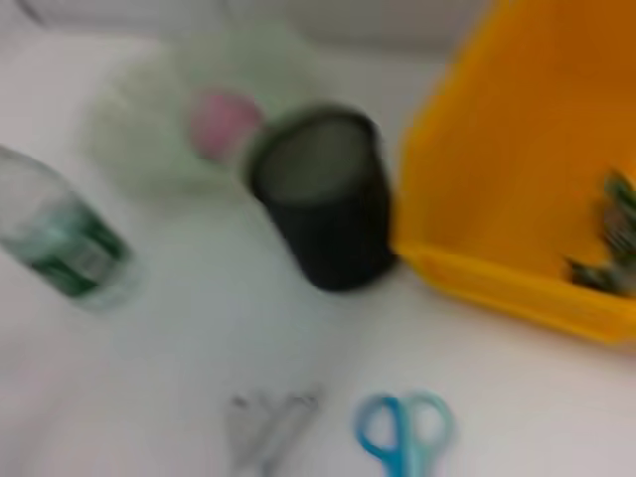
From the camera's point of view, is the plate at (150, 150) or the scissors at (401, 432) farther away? It's the plate.
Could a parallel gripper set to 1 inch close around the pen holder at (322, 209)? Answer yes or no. no
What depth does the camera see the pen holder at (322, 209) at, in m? It's roughly 0.336 metres from the lens.
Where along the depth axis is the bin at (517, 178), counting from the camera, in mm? About 415 millimetres.
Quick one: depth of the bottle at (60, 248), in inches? That's 15.8 inches.
